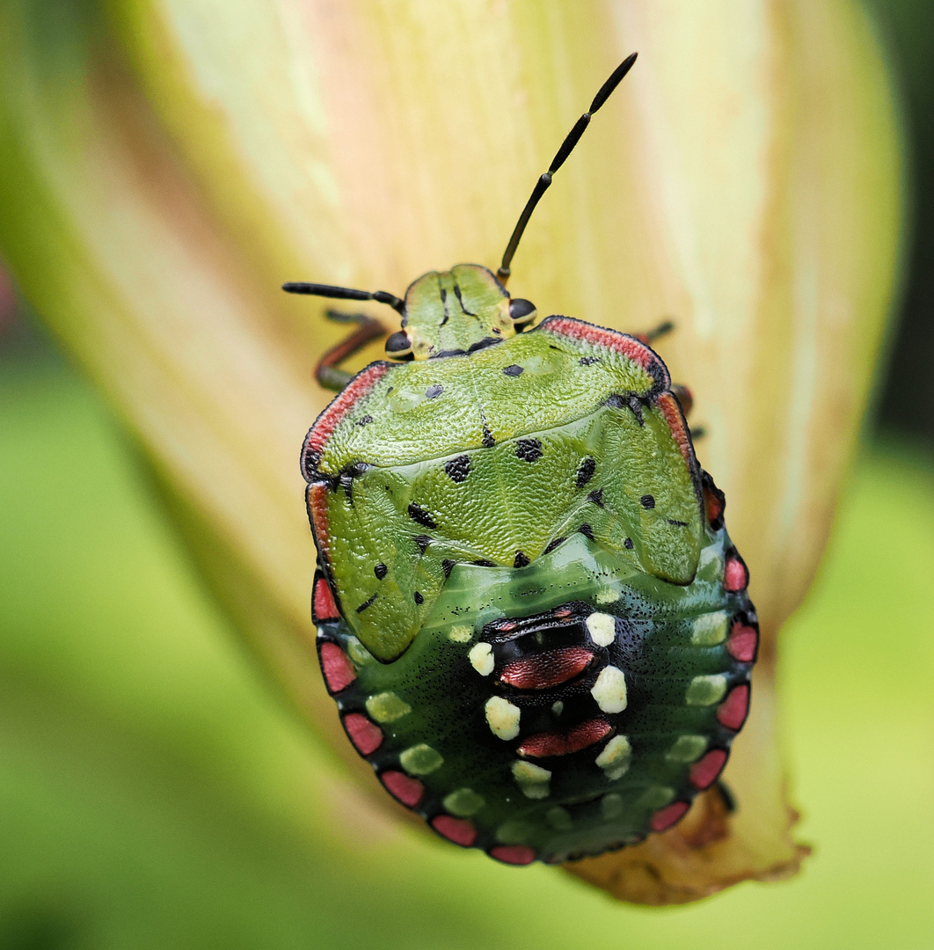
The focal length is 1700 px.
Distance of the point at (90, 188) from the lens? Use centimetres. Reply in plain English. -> In this image, the depth of the point at (90, 188) is roughly 3.1 cm.
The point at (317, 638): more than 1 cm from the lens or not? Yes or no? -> yes
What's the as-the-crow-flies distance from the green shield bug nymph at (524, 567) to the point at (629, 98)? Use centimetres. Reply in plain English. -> The 3D distance between the green shield bug nymph at (524, 567) and the point at (629, 98) comes to 0.9 cm.
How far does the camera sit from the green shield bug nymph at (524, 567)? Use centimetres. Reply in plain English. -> The green shield bug nymph at (524, 567) appears at a camera distance of 3.1 cm.
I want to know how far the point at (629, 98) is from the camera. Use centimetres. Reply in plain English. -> The camera is separated from the point at (629, 98) by 3.1 cm.
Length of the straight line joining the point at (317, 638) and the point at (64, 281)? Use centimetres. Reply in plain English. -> Going straight from the point at (317, 638) to the point at (64, 281) covers 0.8 cm.
